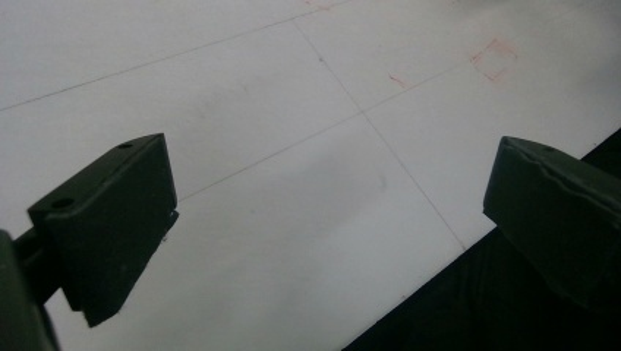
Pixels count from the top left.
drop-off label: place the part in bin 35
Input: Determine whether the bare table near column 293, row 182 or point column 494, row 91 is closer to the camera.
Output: The nearer to the camera, of the bare table near column 293, row 182 and point column 494, row 91, is the bare table near column 293, row 182.
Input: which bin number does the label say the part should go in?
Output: the label says it should go in bin 35.
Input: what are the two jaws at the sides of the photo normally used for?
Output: gripping and picking things up
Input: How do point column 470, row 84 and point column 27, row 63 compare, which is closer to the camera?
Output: Between point column 470, row 84 and point column 27, row 63, the one more in the foreground is point column 27, row 63.
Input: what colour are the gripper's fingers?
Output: the gripper's fingers are black.
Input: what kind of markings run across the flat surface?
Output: thin, straight pencil-like lines
